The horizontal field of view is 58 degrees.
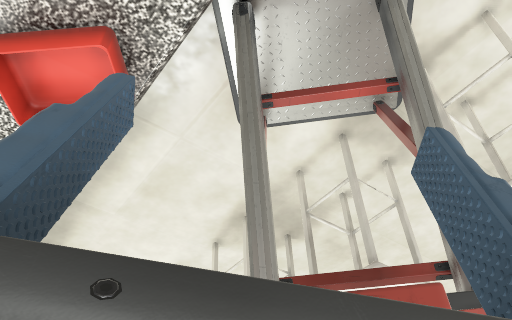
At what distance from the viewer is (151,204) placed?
2.107m

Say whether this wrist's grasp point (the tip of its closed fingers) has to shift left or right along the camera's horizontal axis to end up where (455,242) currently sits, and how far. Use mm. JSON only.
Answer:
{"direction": "right", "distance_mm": 59}

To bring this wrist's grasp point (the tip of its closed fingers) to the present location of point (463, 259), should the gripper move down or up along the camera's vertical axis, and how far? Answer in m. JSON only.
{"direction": "down", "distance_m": 0.048}

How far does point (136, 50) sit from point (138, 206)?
1.650 m

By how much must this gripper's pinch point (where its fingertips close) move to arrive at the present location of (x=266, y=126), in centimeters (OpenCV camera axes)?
(2.4, -9.1, 125.6)

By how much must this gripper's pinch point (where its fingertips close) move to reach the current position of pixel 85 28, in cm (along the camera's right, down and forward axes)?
(-20.0, -13.2, 30.9)

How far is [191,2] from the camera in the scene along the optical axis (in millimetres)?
509

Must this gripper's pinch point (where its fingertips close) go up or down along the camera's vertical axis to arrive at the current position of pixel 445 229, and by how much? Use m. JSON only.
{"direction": "down", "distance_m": 0.041}

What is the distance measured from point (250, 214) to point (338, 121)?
0.964m

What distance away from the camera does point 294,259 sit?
2.486m

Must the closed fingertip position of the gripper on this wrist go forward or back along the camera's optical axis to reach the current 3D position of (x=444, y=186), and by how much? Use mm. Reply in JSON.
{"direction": "back", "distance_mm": 34}

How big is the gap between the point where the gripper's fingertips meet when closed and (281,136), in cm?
163.1

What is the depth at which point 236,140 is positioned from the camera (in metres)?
1.840

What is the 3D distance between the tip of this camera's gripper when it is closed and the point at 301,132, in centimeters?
162.7

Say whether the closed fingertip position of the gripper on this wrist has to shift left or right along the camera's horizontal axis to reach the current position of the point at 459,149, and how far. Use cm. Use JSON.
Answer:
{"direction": "right", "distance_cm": 7.1}

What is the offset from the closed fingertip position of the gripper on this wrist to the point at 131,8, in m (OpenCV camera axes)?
(-0.147, -0.152, 0.304)

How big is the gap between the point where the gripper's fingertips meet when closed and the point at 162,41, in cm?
37.6

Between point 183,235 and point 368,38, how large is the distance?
1.391 metres

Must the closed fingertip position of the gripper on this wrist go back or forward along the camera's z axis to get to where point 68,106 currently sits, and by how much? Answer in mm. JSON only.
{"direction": "back", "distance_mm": 49}

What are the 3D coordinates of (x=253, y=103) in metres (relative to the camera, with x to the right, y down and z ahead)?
(-0.006, -0.128, 1.047)
